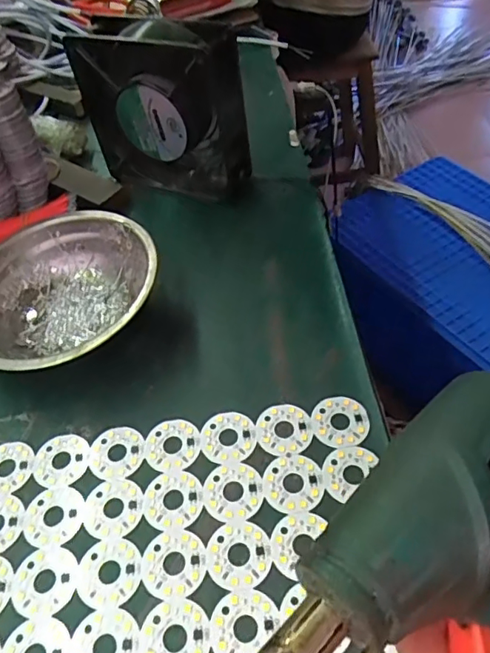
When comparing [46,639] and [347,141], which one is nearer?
[46,639]

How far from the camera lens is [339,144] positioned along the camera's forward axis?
178.2cm

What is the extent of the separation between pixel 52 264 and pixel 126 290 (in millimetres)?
60

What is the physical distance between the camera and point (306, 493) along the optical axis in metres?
0.260

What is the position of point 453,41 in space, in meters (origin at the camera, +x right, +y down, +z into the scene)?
(0.877, -1.201, 2.184)

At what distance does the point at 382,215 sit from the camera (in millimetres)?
1117

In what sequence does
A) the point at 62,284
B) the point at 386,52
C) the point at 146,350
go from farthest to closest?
1. the point at 386,52
2. the point at 62,284
3. the point at 146,350

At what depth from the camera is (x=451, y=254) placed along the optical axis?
102.8 centimetres

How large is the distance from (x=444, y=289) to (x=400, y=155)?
88.6cm

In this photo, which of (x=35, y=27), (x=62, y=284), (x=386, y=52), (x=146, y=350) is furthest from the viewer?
(x=386, y=52)

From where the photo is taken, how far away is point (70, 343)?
0.336 m

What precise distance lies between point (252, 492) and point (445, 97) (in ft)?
6.688

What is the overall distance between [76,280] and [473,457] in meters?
0.302

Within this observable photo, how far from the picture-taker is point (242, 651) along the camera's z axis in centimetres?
21.9

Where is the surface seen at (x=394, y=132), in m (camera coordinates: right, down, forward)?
(0.508, -0.660, 1.768)

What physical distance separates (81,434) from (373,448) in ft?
0.532

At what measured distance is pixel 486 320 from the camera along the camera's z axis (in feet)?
2.967

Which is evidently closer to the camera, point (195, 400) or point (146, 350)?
point (195, 400)

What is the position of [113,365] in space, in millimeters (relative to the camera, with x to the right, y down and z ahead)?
(-84, 25, 331)

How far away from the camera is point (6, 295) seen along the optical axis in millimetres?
354

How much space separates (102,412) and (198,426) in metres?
0.059

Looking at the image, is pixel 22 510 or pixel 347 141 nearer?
pixel 22 510

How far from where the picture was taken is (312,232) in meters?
0.382
